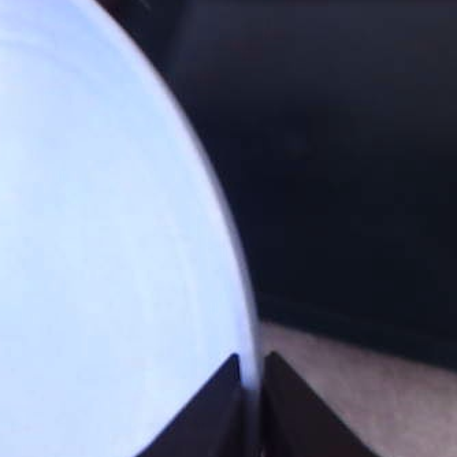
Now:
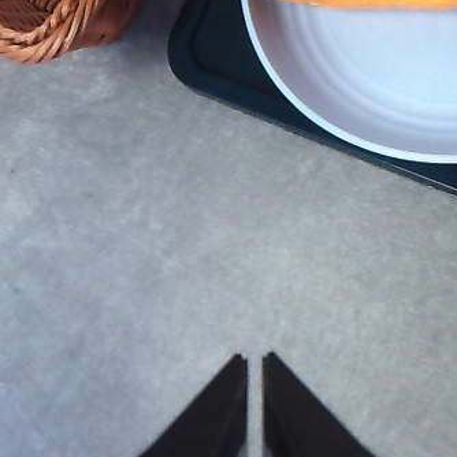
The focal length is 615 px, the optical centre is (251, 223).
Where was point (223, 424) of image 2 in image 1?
on the gripper
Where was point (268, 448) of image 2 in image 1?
on the gripper
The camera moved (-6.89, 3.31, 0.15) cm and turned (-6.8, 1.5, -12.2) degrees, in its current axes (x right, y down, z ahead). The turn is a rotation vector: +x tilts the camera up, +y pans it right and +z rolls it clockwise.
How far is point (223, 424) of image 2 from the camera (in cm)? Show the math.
Match in image 1: it moves with the camera, so can't triangulate
Estimated depth ≈ 9.0 cm
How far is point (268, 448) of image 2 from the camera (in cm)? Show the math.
Match in image 1: it moves with the camera, so can't triangulate
Estimated depth ≈ 10.3 cm
